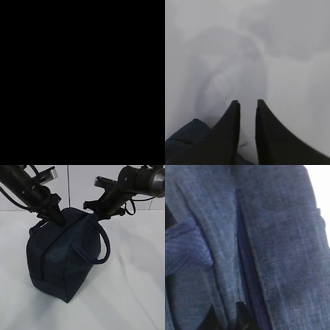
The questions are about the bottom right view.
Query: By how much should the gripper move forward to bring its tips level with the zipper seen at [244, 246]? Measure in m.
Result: approximately 0.010 meters
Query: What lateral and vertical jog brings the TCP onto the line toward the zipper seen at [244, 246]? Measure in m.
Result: 0.008 meters to the right, 0.040 meters up
